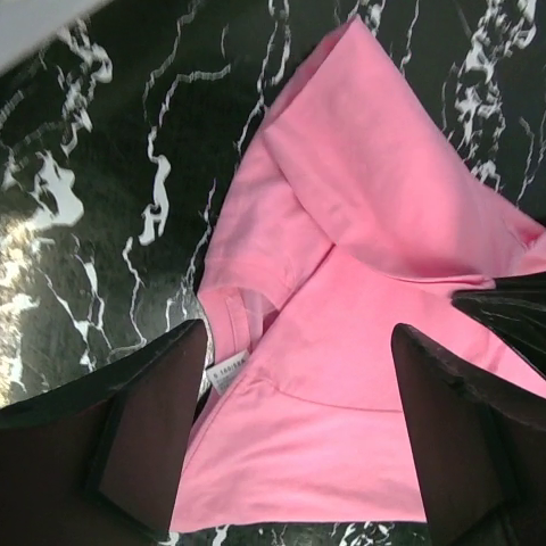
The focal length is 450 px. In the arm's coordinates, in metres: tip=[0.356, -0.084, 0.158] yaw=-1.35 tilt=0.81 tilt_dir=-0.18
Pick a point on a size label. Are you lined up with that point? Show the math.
Size label: at (223, 372)
Spot straight below the gripper: (218, 281)
Offset right in the image ≈ 0.004 m
Offset up in the image ≈ -0.062 m
Image right, in the arm's axes = (cos(yaw), sin(yaw)) = (cos(-1.35), sin(-1.35)) = (0.219, -0.976)
Image up, in the arm's axes = (-sin(yaw), cos(yaw)) = (0.976, 0.219)
Move = offset right × image right + offset up × image up = 0.004 × (0.219, -0.976) + (-0.062) × (0.976, 0.219) = (-0.060, -0.017) m
Target = tip + move = (0.356, -0.084) + (-0.060, -0.017) = (0.296, -0.101) m
Length of the move = √((-0.060)² + (-0.017)²) = 0.062 m
Lined up (within 0.02 m)? 0.062 ≥ 0.02, so no
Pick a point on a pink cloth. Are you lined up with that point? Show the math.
Pink cloth: at (356, 218)
Spot straight below the gripper: (218, 281)
Offset right in the image ≈ 0.090 m
Offset up in the image ≈ 0.038 m
Image right, in the arm's axes = (cos(yaw), sin(yaw)) = (cos(-1.35), sin(-1.35)) = (0.219, -0.976)
Image up, in the arm's axes = (-sin(yaw), cos(yaw)) = (0.976, 0.219)
Move = offset right × image right + offset up × image up = 0.090 × (0.219, -0.976) + 0.038 × (0.976, 0.219) = (0.057, -0.080) m
Target = tip + move = (0.356, -0.084) + (0.057, -0.080) = (0.413, -0.164) m
Length of the move = √(0.057² + (-0.080)²) = 0.098 m
Lined up (within 0.02 m)? 0.098 ≥ 0.02, so no
